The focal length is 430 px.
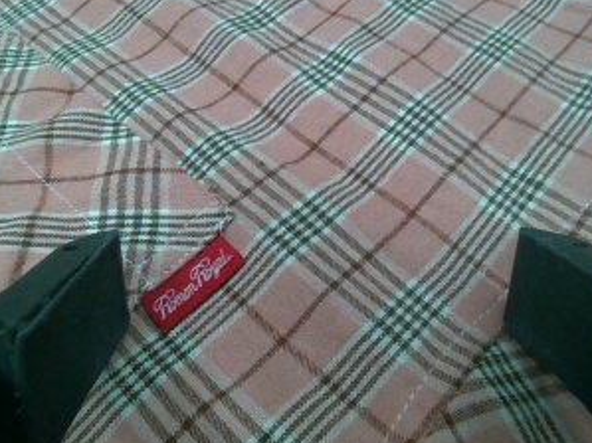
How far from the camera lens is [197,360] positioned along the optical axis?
90 millimetres

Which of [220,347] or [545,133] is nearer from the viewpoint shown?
[220,347]

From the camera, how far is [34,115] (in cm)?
11.7

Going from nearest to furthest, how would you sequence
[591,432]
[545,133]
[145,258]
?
[591,432] < [145,258] < [545,133]

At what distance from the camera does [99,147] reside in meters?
0.112

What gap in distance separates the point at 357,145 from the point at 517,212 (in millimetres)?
44

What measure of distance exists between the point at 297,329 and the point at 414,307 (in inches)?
1.04

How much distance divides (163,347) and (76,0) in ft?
0.409

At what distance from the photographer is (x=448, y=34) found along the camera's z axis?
0.140 metres

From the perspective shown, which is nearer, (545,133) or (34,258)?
(34,258)

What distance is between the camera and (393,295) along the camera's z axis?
0.098 meters

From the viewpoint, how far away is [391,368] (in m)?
0.090

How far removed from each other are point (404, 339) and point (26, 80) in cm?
12.8

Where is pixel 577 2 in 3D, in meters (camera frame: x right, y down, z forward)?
(0.095, -0.074, 0.149)

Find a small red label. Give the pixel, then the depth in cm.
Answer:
[193, 281], 9.8 cm

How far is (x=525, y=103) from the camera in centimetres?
12.7

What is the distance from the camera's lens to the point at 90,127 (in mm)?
115

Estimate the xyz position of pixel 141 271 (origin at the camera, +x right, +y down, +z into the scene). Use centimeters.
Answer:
(-3.6, 1.2, 9.7)
